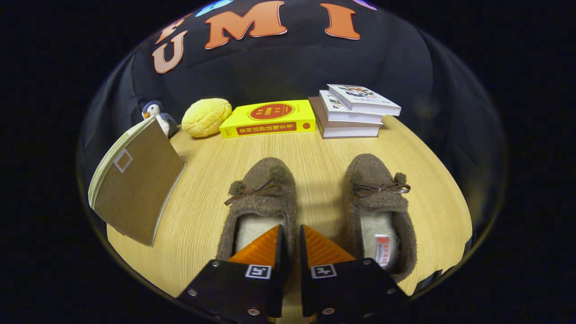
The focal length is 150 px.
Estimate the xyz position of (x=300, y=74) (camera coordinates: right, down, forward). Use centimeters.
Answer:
(3.3, -43.9, 48.5)

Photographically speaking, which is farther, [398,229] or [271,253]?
[398,229]

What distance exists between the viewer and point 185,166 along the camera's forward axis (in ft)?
0.970

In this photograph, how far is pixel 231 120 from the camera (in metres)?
0.382

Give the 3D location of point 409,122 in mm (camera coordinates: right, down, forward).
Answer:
(650, -289, 590)

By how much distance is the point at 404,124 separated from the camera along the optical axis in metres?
0.607

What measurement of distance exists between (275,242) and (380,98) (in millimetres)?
471

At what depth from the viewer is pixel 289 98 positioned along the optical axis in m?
0.571

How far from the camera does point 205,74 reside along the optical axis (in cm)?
44.8

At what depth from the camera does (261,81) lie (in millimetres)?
508

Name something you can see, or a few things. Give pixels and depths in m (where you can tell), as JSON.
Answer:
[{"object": "thick yellow book", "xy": [270, 119], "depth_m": 0.362}, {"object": "yellow bun-shaped toy", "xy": [206, 117], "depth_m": 0.336}, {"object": "wooden tabletop", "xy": [315, 149], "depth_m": 0.321}, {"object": "brown-covered notebook", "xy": [135, 185]}, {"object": "little penguin plush", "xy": [156, 114]}]

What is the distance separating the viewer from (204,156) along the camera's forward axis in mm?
325

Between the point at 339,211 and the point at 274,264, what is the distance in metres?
0.150

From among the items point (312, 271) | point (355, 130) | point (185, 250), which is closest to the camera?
point (312, 271)

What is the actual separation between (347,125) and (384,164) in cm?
13.8

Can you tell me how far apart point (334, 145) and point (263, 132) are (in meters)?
0.187

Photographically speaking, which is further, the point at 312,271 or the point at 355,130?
the point at 355,130

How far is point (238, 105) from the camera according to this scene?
1.940 feet
